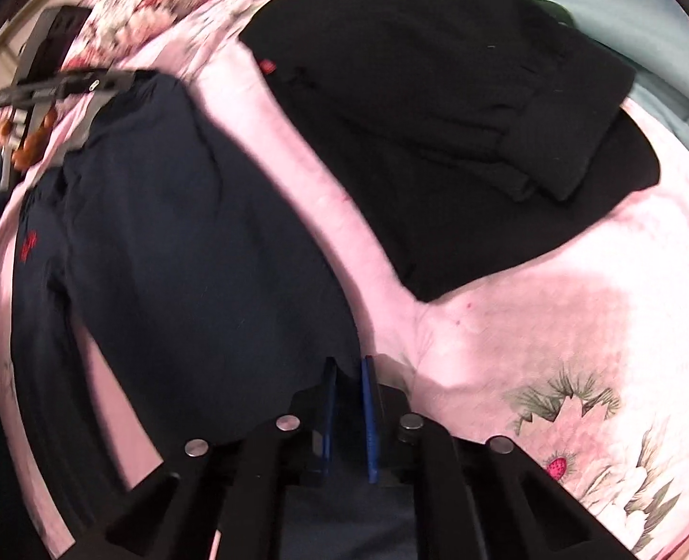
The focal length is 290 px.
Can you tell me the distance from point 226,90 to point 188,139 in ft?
0.19

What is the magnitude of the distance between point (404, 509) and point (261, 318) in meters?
0.11

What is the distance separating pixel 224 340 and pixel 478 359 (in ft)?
0.38

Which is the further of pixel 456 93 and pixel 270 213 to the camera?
pixel 270 213

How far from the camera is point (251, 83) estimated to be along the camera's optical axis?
17.2 cm

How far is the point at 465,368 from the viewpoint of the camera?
0.373 feet

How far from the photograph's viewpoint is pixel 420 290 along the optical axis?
12.2 centimetres

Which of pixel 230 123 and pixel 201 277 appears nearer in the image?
pixel 201 277

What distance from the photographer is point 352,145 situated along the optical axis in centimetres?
13.2

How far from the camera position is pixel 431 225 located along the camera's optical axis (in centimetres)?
11.6

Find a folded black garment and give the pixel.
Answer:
[472, 101]

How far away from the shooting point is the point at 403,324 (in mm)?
122

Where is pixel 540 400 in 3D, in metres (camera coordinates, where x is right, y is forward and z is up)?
(0.090, 0.104, -0.054)

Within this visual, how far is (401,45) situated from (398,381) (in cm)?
16.0

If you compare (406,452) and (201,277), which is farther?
(201,277)

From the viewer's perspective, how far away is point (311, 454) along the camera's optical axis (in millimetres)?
67

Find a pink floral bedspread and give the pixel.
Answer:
[615,344]

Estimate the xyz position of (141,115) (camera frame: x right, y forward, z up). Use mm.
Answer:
(-164, 167, 135)

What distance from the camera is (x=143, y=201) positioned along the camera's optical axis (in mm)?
153
